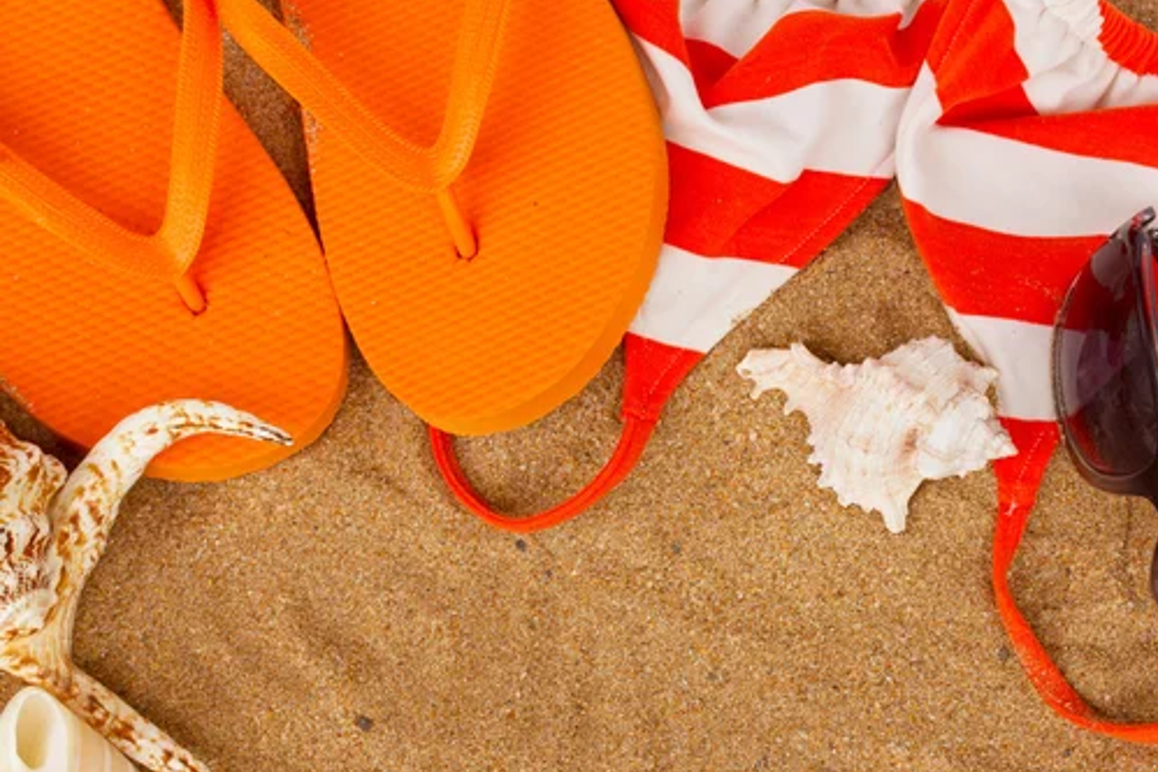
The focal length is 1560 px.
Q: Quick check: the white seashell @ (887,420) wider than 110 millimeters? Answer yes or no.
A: no
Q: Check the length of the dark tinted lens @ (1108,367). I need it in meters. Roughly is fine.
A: The estimate for the length of the dark tinted lens @ (1108,367) is 0.06 meters.
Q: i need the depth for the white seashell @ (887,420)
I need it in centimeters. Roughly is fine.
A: Along the camera's viewing axis, the white seashell @ (887,420) is 44 centimeters out.
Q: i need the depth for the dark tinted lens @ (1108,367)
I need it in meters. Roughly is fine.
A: The range from the camera to the dark tinted lens @ (1108,367) is 0.43 meters.
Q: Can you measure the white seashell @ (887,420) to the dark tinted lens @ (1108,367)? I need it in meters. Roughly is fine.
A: Measured point to point, the white seashell @ (887,420) and the dark tinted lens @ (1108,367) are 0.06 meters apart.
